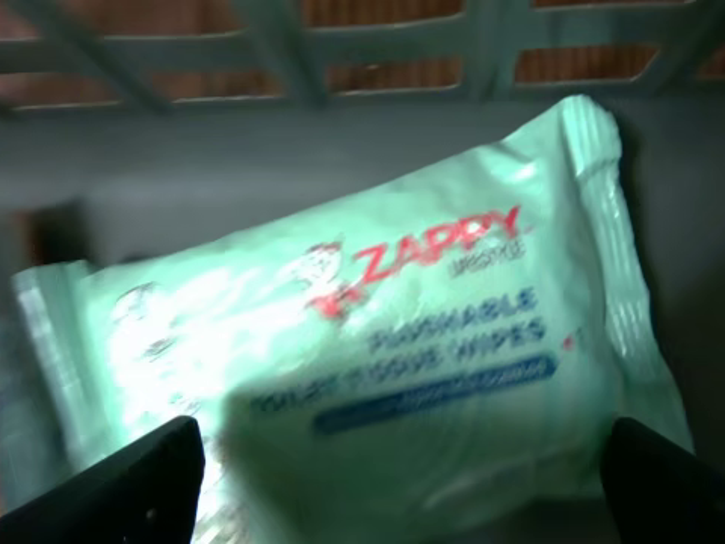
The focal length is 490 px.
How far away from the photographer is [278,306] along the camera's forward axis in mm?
102

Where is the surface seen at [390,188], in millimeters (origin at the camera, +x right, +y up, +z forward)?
(6, 18, 103)

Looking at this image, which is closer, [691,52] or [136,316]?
[691,52]

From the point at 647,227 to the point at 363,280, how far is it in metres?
0.065

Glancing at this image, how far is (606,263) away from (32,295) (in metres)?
0.125

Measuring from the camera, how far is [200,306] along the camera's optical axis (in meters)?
0.106

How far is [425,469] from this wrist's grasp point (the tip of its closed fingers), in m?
0.010

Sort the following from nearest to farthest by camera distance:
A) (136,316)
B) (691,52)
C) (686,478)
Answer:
1. (686,478)
2. (691,52)
3. (136,316)

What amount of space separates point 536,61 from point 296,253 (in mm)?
65

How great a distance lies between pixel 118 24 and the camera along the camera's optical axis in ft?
0.413

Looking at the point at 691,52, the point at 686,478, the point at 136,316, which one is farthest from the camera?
the point at 136,316

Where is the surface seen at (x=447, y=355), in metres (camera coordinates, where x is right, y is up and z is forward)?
(0.017, -0.017, 0.096)

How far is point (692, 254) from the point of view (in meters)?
0.104

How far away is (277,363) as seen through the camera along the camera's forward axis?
102mm

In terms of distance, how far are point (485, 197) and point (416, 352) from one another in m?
0.034

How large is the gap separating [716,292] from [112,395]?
0.137 meters

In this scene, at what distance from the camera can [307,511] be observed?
0.336ft

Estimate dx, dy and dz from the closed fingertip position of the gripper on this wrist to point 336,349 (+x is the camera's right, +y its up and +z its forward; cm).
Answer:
(-1.1, 1.8, 0.5)

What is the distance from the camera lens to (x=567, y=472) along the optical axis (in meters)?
0.095

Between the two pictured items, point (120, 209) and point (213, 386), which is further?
point (120, 209)

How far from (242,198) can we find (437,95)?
0.052 meters

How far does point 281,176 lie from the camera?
0.393 feet

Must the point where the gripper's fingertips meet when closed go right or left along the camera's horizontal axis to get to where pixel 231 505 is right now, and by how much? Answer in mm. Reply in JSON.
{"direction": "left", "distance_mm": 33}

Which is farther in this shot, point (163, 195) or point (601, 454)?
point (163, 195)

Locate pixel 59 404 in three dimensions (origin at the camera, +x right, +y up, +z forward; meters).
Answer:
(-0.067, -0.029, 0.114)

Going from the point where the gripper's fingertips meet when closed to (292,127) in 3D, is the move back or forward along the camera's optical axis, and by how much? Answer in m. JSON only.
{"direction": "forward", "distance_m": 0.023}

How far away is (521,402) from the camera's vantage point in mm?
94
